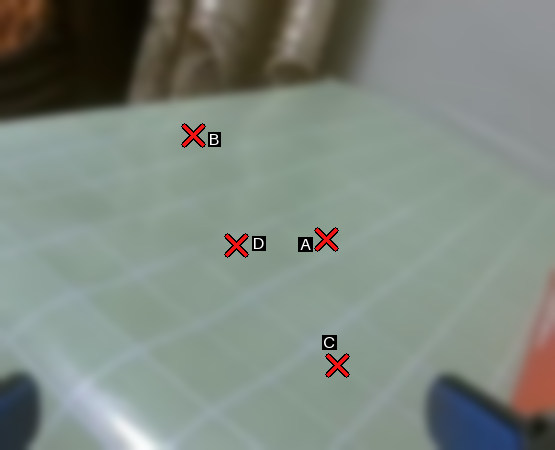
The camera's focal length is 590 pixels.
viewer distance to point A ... 12.4 inches
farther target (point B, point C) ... point B
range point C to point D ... 3.3 inches
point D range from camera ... 11.1 inches
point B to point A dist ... 4.9 inches
